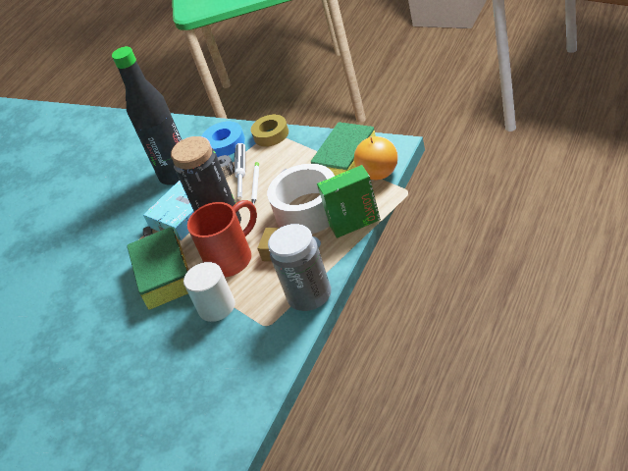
Input: what depth is the screwdriver near <239, 166> at
In feet, please. Roughly is fine.
Output: 4
Input: How far off is point <390, 253> from whoever took this picture (feet)? Roughly is fine.
Output: 7
Input: Check whether the distance from the camera to the bottle near <148, 116> is below 7.2 ft.
Output: Yes.
Input: Point <363, 185> is it farther from camera than point <505, 385>?
Output: No.
Input: Work out whether point <391, 307> or point <386, 123> is the more distant one.
Output: point <386, 123>
